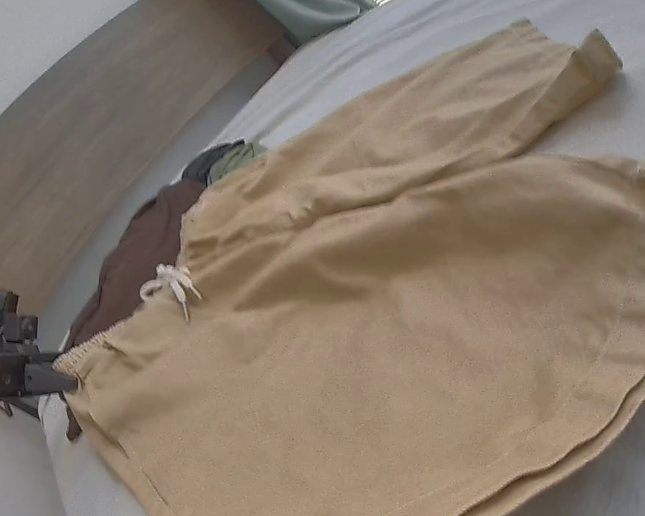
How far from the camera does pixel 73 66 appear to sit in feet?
3.100

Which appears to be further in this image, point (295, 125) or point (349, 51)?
point (349, 51)

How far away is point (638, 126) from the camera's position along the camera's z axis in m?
0.179

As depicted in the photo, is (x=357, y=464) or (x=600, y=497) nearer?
(x=600, y=497)

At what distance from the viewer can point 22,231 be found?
819mm

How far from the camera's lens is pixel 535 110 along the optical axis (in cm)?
21.8

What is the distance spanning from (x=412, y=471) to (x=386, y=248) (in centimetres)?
12.2

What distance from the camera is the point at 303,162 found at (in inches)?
16.34

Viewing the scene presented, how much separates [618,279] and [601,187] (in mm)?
47

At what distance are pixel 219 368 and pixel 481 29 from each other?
0.482 m

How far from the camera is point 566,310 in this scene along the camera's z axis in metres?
0.135

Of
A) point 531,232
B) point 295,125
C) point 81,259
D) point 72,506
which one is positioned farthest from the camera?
point 81,259

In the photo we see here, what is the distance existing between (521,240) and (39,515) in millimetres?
1312

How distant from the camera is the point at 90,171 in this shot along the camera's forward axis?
3.097 ft

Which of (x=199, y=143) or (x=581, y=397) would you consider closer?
(x=581, y=397)

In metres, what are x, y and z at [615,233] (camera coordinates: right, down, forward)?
(0.119, -0.017, 0.136)

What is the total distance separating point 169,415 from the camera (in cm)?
24.3

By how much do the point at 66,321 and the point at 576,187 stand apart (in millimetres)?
1054

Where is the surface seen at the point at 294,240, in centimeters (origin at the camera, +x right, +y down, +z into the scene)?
(-2.1, -1.3, 28.7)

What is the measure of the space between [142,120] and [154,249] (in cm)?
69.8

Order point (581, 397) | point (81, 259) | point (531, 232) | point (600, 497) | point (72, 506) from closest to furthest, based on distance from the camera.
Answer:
1. point (600, 497)
2. point (581, 397)
3. point (531, 232)
4. point (72, 506)
5. point (81, 259)

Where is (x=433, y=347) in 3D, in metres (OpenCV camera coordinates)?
(0.049, 0.038, 0.162)

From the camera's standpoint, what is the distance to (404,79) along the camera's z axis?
16.12 inches
